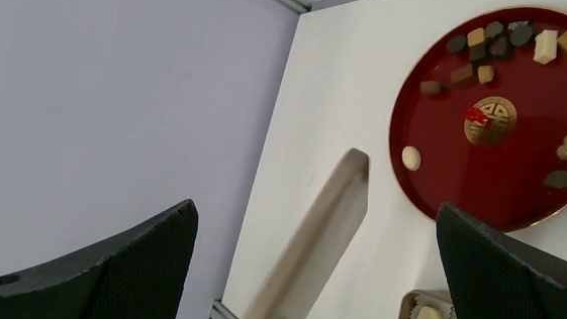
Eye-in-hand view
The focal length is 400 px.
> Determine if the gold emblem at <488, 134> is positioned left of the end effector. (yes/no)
no
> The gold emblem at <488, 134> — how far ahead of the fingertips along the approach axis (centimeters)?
About 27.8 centimeters.
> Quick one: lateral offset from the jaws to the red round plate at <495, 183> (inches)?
8.6 inches to the right or so.
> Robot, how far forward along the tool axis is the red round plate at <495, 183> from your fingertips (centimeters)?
Looks like 21.7 centimeters.
